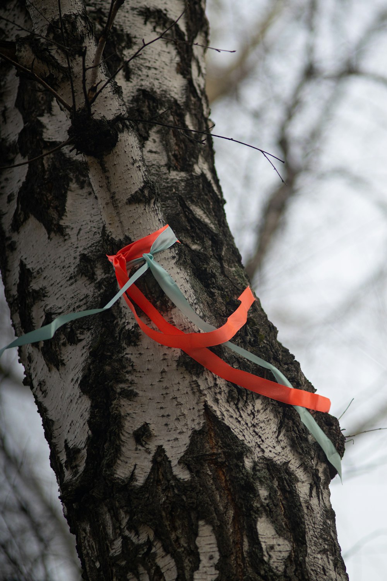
1. i need the depth for the orange ribbon located at (207,338)
Answer in cm.
~95.0 cm
2. Tell me if the mint green ribbon located at (256,360) is nearer to the camera than 40 cm.
no
3. Can you estimate how far the bare branch located at (135,55) is from the spot at pixel (185,303)? Answer in cm.
~36.5 cm
4. Q: distance between the spot at pixel (130,274) and the orange ribbon located at (207,338)? Answer in cm.
~15.8 cm
5. Depth of the knot on tree trunk located at (92,134) from the viewer? Answer in cm.
~94.0 cm
6. At what distance from the camera does the bare branch located at (135,55) appear? Answer in cm.
~91.5 cm
